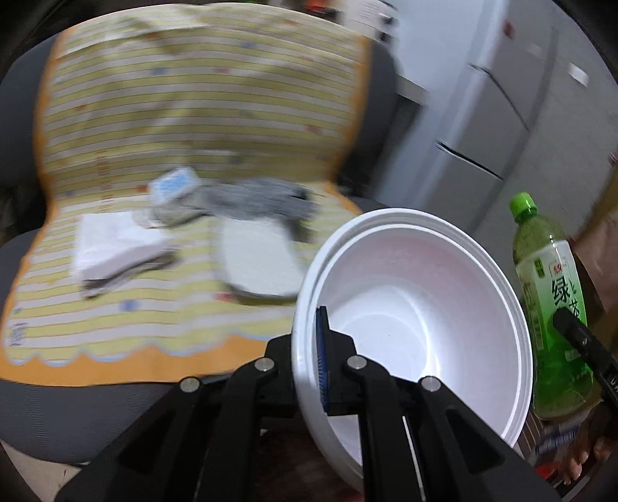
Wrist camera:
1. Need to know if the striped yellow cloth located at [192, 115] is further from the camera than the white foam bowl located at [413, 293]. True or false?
true
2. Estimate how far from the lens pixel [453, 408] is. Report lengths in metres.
0.05 m
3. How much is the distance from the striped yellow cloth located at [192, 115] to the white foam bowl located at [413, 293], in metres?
0.37 m
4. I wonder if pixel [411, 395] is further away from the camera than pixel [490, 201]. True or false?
false
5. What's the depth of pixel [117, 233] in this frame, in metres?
0.23 m
